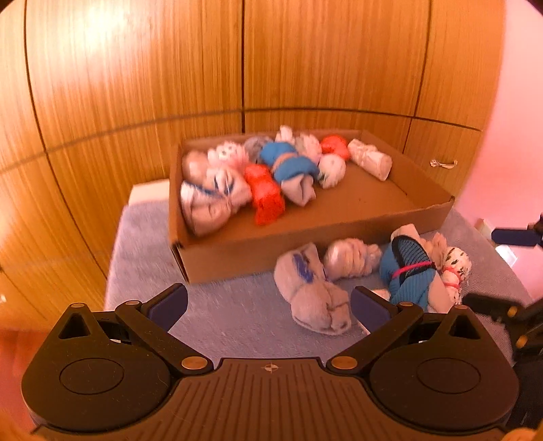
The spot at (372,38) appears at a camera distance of 30.0 centimetres.
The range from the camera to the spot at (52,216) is 35.8 centimetres.
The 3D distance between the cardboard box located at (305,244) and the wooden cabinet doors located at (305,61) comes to 28.3 centimetres.
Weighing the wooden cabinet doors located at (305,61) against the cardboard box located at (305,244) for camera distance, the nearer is the cardboard box.
